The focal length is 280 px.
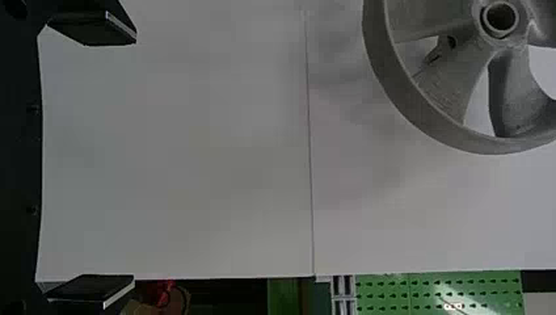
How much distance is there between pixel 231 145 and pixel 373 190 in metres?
0.20

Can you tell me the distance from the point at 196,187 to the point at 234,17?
10.08 inches

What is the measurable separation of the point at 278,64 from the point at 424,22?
19.0cm

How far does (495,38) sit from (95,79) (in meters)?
0.51

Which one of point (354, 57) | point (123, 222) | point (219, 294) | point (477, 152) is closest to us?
point (477, 152)

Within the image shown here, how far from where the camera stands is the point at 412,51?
0.41m

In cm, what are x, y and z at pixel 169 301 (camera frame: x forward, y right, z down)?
(79.2, -30.9, 39.8)

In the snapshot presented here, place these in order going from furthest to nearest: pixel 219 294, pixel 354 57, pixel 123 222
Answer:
1. pixel 219 294
2. pixel 354 57
3. pixel 123 222

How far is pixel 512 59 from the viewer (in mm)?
304

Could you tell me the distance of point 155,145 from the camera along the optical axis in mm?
392

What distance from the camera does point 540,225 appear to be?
0.39 m

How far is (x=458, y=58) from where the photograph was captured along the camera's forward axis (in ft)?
0.99

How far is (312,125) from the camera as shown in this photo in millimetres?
399

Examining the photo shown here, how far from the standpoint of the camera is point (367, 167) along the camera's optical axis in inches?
15.41

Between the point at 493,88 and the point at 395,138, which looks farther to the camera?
the point at 395,138

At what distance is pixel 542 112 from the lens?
325mm

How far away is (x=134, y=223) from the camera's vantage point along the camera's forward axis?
1.233ft

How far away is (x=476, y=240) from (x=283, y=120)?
1.018 ft

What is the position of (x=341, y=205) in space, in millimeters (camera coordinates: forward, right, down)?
(384, 84, 61)

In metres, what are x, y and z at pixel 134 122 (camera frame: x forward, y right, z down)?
(0.396, -0.204, -0.053)

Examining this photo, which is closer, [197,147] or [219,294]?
[197,147]

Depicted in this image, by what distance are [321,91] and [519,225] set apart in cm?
32.9
